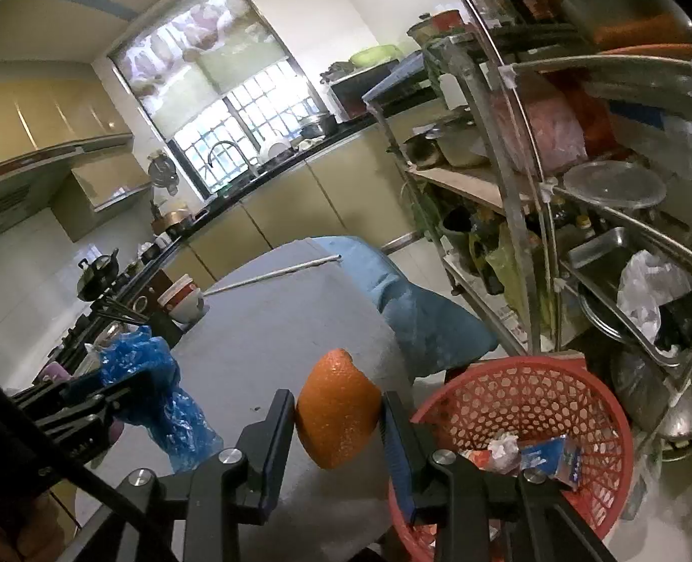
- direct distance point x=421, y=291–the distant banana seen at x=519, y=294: no distant banana in view
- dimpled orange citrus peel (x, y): x=338, y=410
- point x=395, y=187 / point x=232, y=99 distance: 145 cm
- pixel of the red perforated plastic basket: x=518, y=393
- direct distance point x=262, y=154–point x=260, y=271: 113 cm
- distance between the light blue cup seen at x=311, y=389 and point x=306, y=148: no light blue cup in this image
